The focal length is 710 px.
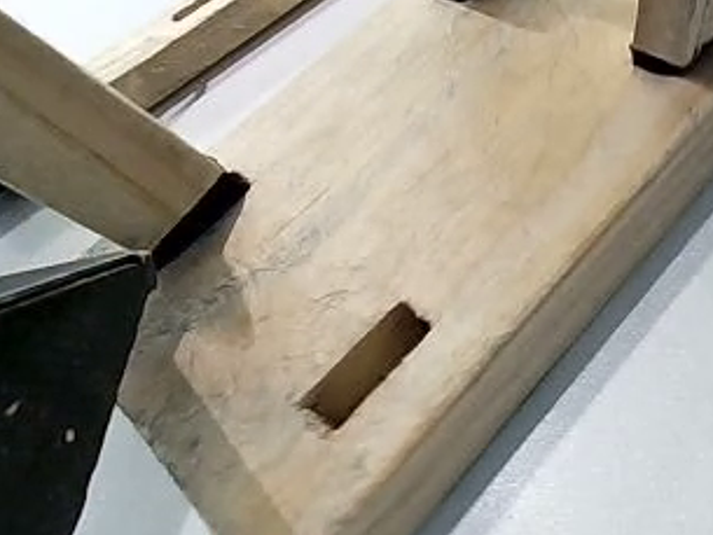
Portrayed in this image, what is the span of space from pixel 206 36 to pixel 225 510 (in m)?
0.220

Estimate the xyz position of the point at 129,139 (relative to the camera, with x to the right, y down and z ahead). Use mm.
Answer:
(-62, -36, 210)

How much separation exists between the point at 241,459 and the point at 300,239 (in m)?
0.063

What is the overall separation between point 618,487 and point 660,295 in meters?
0.049

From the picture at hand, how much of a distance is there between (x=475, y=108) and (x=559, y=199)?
0.047 metres

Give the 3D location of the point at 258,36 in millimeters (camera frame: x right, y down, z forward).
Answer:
(-43, -104, 325)

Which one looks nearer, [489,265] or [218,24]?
[489,265]

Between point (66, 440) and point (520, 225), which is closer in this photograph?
point (66, 440)

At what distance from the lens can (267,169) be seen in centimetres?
23.1

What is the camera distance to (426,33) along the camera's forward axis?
237 millimetres

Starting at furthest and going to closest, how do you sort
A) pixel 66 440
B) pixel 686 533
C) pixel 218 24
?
pixel 218 24
pixel 686 533
pixel 66 440

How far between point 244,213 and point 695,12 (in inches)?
5.54

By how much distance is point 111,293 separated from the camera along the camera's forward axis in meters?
0.096

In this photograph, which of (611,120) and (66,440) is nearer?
(66,440)

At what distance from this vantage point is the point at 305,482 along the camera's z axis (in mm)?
162

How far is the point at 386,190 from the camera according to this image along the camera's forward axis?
20.3cm

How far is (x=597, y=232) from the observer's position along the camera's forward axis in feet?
0.537

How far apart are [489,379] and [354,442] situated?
0.033 meters

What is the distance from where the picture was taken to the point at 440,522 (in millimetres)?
167

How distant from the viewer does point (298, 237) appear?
20.7 cm

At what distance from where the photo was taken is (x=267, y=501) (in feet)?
0.539

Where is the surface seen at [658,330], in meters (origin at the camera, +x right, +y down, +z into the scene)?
(0.074, 0.016, 0.167)

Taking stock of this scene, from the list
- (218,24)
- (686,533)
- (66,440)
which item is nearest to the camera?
(66,440)
